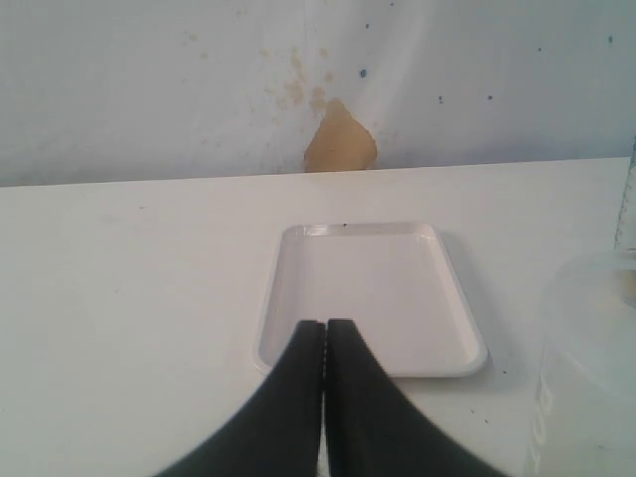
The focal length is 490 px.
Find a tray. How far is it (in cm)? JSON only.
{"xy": [381, 275], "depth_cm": 47.9}
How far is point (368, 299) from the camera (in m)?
0.447
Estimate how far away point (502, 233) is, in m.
0.537
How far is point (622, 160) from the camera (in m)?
0.696
